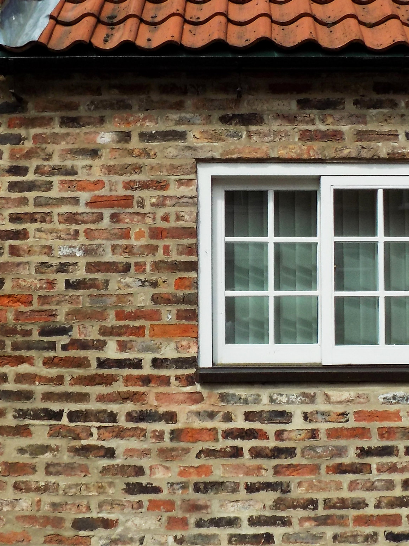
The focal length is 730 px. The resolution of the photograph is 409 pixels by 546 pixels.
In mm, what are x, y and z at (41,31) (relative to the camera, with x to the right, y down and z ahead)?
(-919, -1364, 4167)

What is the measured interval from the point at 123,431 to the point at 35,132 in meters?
1.79

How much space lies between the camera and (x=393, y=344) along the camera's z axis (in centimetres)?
432

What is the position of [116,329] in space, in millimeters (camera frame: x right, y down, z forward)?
(-506, 325, 4216)

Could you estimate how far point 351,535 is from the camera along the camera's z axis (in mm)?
4194

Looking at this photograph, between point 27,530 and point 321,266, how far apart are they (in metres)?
2.28

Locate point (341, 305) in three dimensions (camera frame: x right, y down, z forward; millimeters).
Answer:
(823, 192, 4365)

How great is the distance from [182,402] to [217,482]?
500 millimetres

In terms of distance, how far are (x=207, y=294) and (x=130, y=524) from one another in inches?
54.5

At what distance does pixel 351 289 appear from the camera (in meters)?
4.37

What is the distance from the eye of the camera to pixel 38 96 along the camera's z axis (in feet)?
13.9

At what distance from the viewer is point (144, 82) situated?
421cm

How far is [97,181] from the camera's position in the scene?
4.21 metres

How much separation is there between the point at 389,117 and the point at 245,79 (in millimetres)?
868

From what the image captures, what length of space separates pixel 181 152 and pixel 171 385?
1333 millimetres

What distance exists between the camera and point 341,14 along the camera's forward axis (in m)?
4.22

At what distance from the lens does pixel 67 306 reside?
4.23 metres

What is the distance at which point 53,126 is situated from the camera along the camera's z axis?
422cm
